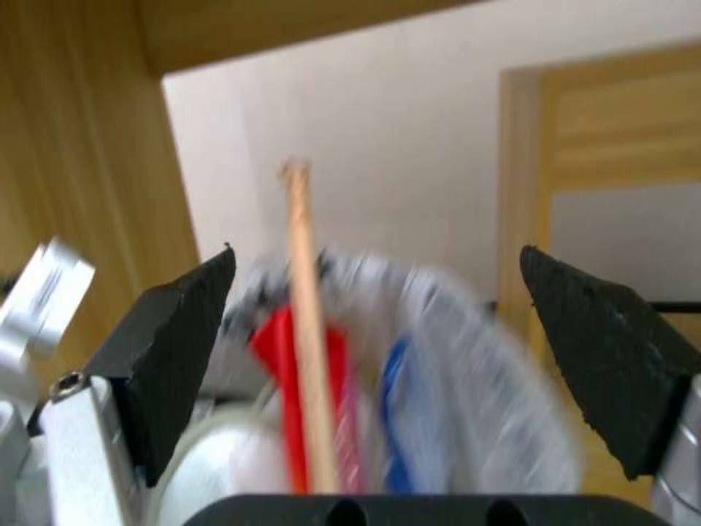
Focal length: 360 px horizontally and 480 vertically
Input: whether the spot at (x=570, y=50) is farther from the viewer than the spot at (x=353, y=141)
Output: no
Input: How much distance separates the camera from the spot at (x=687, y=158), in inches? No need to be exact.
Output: approximately 13 inches
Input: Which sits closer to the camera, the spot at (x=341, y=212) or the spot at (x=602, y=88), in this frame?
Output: the spot at (x=602, y=88)
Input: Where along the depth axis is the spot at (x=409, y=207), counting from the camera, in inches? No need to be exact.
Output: approximately 35 inches
